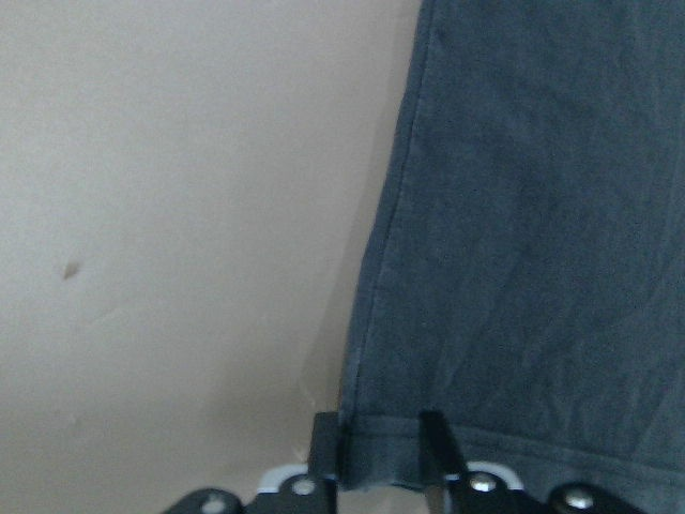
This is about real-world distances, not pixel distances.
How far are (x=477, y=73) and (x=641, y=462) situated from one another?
0.523ft

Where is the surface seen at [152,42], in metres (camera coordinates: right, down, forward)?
(-0.061, -0.070, 0.159)

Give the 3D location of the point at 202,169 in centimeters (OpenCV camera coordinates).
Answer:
(-4.5, -2.9, 15.9)

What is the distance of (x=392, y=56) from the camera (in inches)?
7.32

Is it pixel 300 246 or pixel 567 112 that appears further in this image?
pixel 567 112

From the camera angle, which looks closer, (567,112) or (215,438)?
(215,438)

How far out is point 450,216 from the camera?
7.11 inches

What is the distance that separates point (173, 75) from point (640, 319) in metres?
0.193

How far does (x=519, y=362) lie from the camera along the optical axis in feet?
0.591

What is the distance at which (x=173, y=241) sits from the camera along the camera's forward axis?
154 mm

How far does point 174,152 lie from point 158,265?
0.036 meters

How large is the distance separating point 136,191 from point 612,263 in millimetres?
176

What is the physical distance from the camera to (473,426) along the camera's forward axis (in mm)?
173

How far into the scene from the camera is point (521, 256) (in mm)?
186

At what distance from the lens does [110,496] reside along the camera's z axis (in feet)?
0.464

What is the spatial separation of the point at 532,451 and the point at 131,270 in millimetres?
148

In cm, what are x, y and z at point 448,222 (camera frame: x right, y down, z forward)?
(3.8, -1.4, 18.0)

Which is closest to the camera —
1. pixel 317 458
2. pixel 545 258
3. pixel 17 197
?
pixel 317 458

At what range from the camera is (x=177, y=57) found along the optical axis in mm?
161

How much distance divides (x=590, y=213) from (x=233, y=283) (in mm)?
139

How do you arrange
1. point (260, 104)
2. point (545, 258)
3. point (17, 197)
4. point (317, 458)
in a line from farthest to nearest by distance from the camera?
point (545, 258)
point (260, 104)
point (17, 197)
point (317, 458)

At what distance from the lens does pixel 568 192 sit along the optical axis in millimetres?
194

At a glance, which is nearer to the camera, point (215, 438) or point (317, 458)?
point (317, 458)
